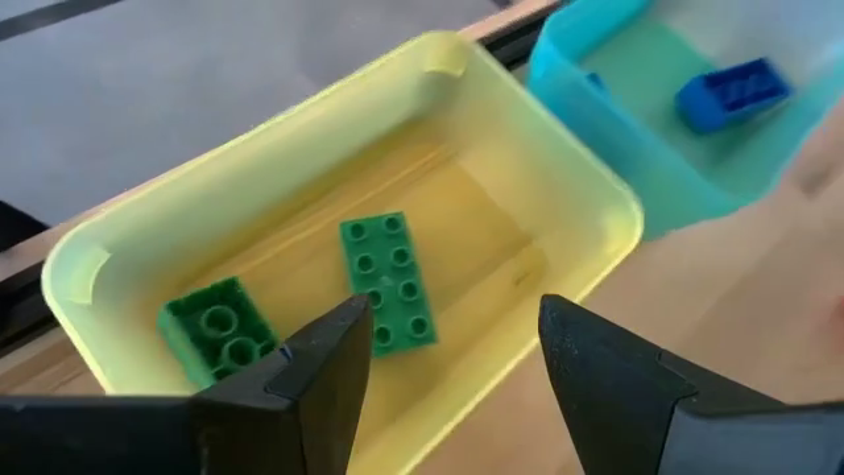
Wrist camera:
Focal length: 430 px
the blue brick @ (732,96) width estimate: 34mm
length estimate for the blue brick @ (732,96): 66mm
